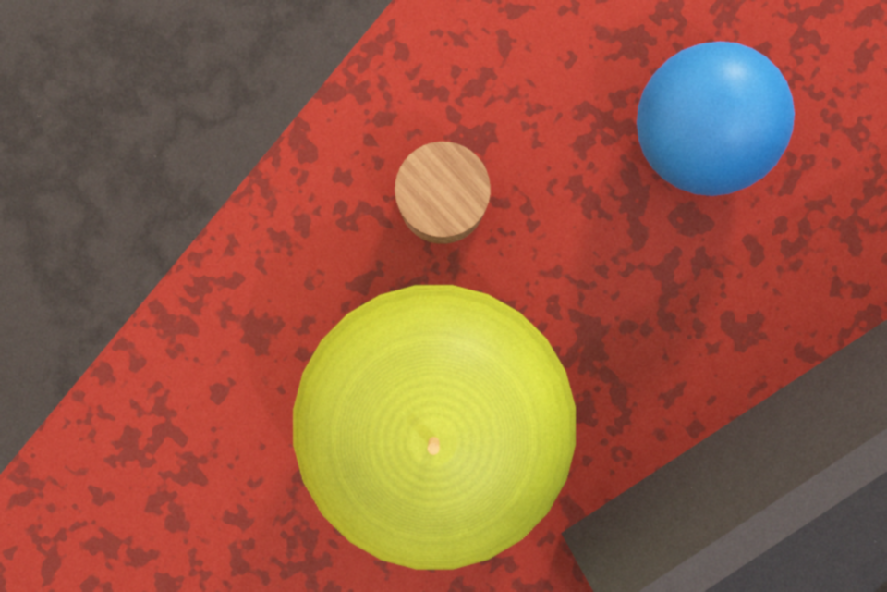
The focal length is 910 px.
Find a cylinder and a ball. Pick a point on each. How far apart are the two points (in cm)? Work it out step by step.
Cylinder: pixel (443, 191), depth ≈ 25.5 cm
Ball: pixel (715, 118), depth ≈ 24.0 cm
Offset across the image ≈ 7.3 cm
Depth offset = 25.5 - 24.0 = 1.5 cm
Straight-line distance = √(offset across the image² + depth offset²) = √(7.3² + 1.5²) = 7.5 cm
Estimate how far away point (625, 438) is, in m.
0.279
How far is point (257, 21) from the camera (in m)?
0.990
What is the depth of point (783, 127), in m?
0.245
